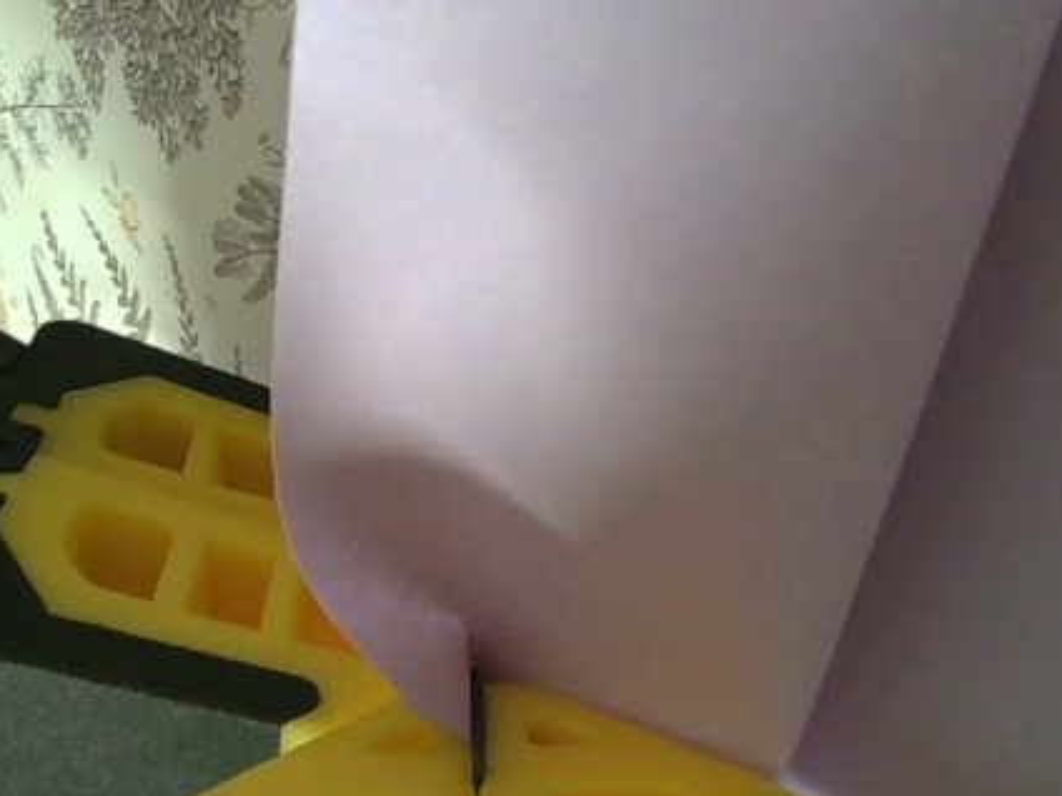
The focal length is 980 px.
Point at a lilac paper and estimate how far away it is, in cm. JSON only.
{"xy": [672, 41], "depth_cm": 5.7}
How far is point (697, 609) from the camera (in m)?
0.071
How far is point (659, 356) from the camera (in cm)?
6.4
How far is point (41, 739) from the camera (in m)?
0.086
